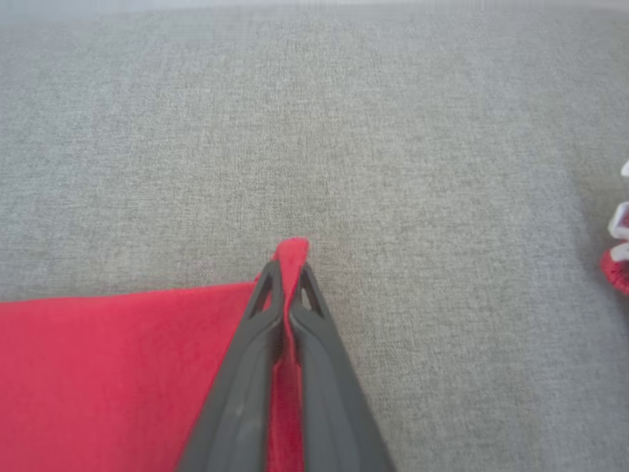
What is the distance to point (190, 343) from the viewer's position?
10.9 cm

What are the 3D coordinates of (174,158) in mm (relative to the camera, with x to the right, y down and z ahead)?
(-64, -35, 147)

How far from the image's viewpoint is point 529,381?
0.380 feet

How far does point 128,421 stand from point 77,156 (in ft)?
0.393

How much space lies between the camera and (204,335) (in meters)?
0.110

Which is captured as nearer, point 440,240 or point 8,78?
point 440,240

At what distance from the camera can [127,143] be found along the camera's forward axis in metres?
0.150

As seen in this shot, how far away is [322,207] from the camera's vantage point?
0.139 metres

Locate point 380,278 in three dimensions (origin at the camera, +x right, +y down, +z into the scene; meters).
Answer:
(0.026, 0.017, 0.127)

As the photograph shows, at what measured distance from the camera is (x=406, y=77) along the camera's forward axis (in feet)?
0.583

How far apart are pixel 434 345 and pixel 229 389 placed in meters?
0.085

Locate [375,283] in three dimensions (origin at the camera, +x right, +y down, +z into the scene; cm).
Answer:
(2.4, 1.9, 12.6)

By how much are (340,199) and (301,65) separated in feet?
0.284

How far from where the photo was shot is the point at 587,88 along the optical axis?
185 millimetres

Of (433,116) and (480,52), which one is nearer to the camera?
(433,116)

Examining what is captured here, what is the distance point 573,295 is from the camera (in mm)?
130

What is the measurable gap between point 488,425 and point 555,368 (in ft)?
0.114

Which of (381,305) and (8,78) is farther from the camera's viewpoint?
(8,78)

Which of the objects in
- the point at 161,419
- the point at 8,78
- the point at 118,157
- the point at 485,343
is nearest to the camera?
the point at 161,419

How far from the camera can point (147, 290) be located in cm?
11.9

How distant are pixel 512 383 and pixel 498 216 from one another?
2.68 inches

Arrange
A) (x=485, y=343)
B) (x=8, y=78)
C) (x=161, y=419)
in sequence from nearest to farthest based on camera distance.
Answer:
1. (x=161, y=419)
2. (x=485, y=343)
3. (x=8, y=78)
